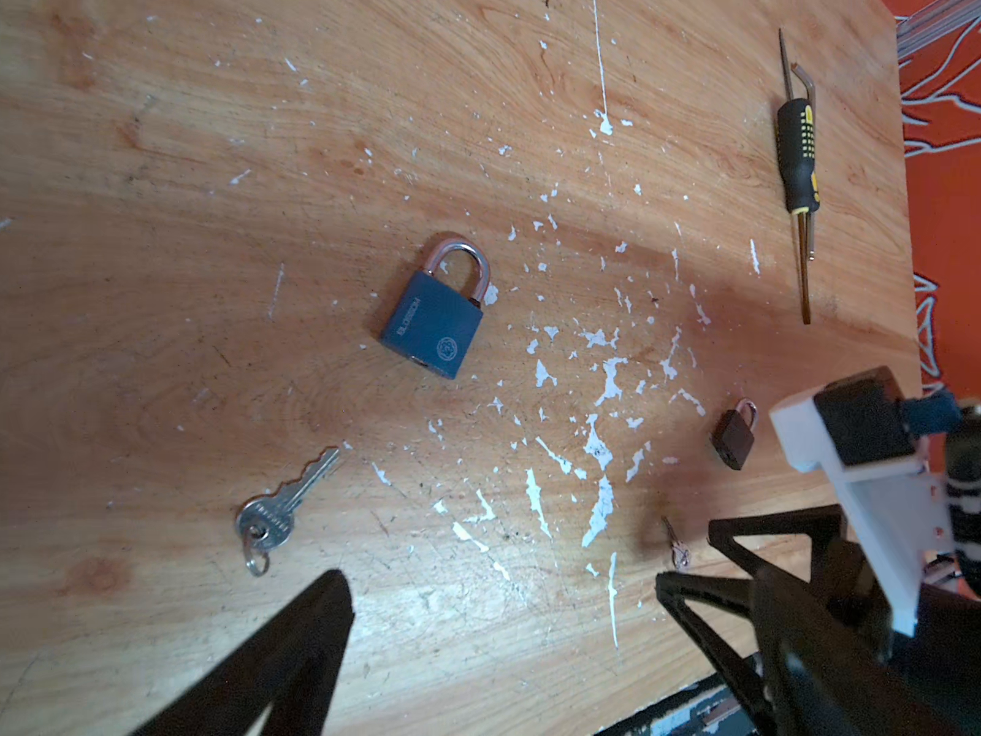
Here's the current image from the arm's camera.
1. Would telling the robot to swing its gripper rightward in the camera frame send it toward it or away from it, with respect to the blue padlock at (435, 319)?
away from it
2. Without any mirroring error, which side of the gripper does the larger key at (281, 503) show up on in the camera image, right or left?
left
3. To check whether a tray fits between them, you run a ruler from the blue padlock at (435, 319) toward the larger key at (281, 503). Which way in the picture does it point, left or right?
left
